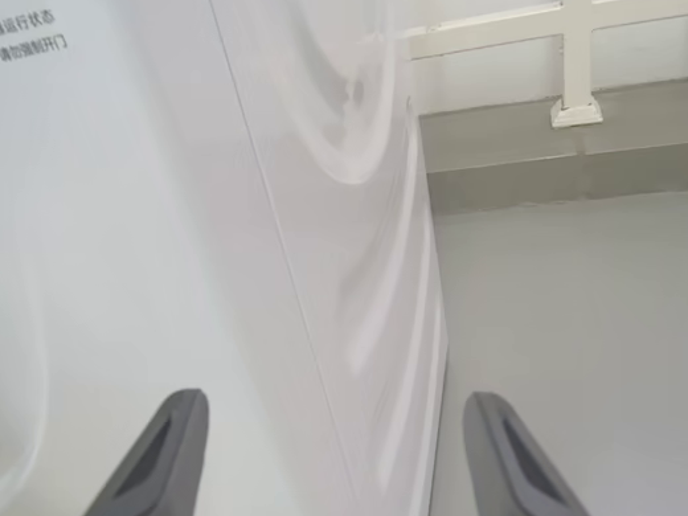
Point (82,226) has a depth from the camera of eight inches.
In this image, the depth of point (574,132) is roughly forty-three inches.
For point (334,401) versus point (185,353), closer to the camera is point (185,353).
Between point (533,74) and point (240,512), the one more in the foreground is point (240,512).
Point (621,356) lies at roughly twenty-nine inches from the camera.
